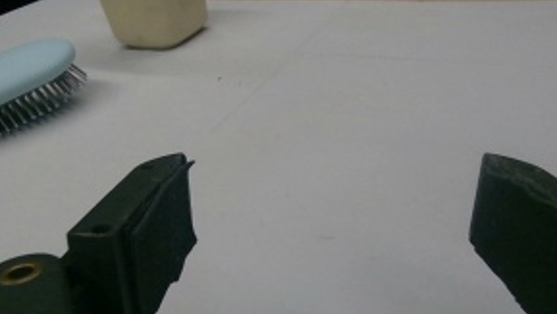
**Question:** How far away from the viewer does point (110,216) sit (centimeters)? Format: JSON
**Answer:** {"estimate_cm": 7.2}

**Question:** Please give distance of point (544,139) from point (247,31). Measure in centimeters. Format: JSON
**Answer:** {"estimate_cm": 29.6}

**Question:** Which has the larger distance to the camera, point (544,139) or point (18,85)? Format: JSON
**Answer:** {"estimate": "point (18,85)"}

